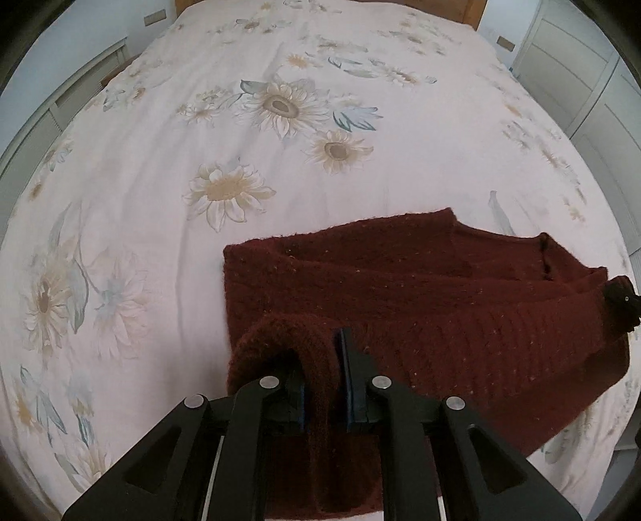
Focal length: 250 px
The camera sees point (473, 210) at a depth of 0.22 metres.
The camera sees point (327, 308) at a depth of 0.15 metres.
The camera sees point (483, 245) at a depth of 0.19 metres.
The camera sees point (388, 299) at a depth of 0.15 metres.
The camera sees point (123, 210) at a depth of 0.19 metres.
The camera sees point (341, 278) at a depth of 0.16 metres.
